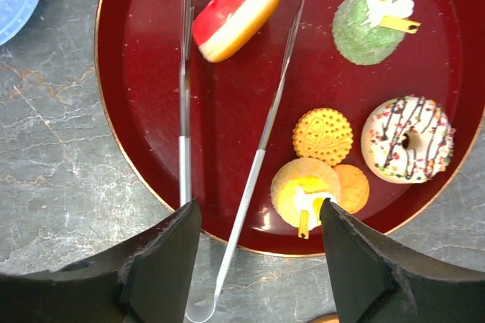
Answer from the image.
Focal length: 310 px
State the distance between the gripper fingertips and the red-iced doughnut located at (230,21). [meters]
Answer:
0.127 m
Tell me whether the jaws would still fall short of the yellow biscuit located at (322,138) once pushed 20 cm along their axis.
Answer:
no
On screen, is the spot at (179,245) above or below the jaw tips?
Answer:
below
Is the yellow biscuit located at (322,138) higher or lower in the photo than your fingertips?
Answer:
higher
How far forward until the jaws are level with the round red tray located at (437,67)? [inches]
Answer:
6.0 in
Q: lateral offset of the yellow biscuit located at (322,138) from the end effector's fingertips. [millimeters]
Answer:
right: 49 mm
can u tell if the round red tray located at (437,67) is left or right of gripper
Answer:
right
